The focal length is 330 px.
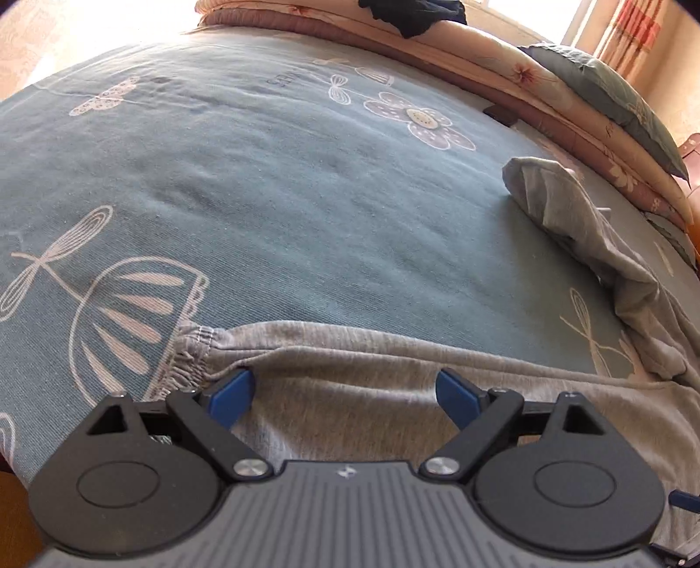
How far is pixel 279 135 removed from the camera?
30.0 cm

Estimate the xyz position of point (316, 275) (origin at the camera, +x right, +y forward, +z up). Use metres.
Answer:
(-0.019, 0.208, 0.013)

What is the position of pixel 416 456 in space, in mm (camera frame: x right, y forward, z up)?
(36, 150, -82)

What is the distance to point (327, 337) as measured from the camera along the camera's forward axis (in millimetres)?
172

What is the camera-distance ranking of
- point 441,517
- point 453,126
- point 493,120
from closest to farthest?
point 441,517
point 453,126
point 493,120

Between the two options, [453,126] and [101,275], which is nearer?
[101,275]

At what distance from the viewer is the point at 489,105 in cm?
70.9

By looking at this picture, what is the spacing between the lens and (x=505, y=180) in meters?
0.34

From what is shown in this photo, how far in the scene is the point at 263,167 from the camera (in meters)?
0.26

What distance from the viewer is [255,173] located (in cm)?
25.3

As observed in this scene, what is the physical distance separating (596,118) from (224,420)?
3.711 ft

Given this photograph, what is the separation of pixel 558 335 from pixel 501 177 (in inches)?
9.94

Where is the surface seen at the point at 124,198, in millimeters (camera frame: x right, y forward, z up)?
(-173, 203, 76)

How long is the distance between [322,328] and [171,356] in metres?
0.08

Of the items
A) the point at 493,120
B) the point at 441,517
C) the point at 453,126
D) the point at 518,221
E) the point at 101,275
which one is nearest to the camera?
the point at 441,517

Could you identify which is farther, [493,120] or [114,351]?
[493,120]

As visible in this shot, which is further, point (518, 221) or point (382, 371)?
point (518, 221)

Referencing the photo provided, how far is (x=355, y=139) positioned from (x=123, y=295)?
0.28 m

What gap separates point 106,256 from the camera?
0.17 metres

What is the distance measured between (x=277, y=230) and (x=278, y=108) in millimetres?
214

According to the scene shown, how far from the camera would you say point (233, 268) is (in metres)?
0.20

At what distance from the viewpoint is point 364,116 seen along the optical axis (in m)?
0.38

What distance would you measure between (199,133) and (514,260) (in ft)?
1.08
